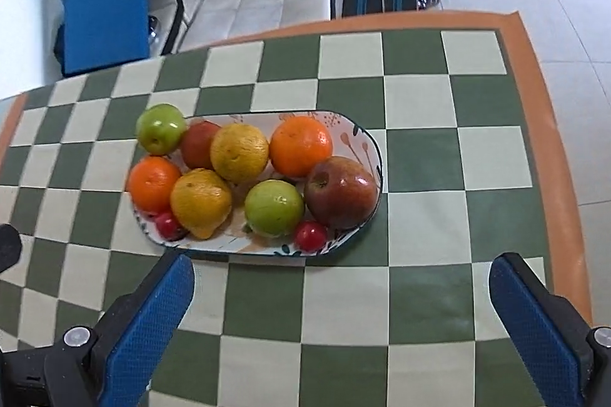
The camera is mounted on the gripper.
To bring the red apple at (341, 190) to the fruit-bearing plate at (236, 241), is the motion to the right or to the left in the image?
left

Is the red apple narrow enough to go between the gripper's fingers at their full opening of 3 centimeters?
No.

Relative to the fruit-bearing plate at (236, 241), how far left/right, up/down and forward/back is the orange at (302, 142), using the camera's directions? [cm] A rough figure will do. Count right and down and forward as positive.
(+7, -10, +0)

